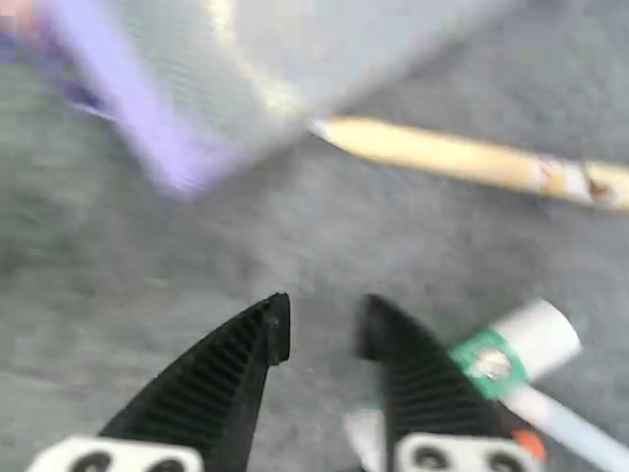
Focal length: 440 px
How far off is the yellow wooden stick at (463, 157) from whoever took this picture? 146 millimetres
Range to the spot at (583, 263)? 165 millimetres
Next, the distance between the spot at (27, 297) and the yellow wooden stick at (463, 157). 143 millimetres
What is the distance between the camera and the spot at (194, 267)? 141 millimetres
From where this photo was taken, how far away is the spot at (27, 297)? 134 millimetres
